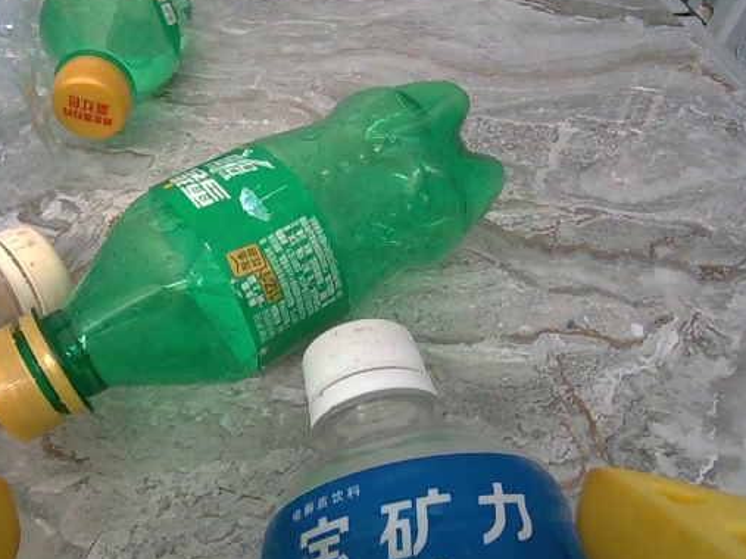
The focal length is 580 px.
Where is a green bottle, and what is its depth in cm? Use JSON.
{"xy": [242, 255], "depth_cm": 14.3}
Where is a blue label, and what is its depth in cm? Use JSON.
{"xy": [439, 545], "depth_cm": 8.9}
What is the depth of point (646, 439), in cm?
16.6
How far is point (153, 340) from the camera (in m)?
0.15
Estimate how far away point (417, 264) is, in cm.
18.3
